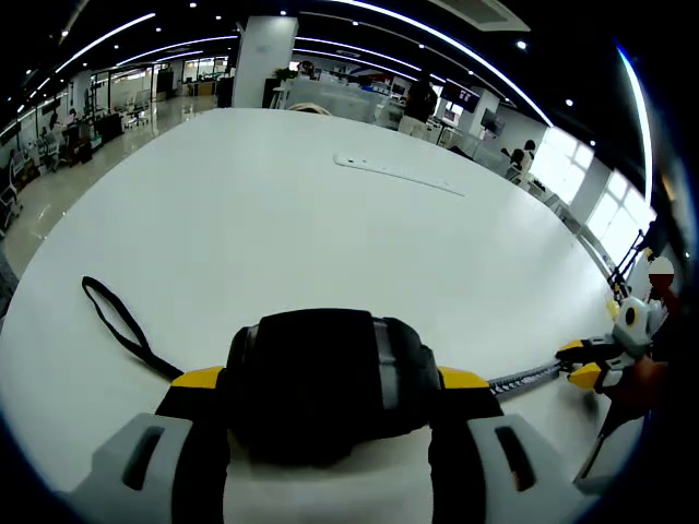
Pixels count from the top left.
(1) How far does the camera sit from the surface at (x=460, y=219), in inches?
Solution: 13.7
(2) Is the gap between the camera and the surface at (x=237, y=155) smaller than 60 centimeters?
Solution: yep
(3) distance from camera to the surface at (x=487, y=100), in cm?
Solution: 383.0
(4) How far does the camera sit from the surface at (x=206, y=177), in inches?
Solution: 10.4
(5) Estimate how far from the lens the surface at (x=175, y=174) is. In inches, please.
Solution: 10.1
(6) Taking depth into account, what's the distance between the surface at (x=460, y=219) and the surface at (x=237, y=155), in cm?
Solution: 39.3
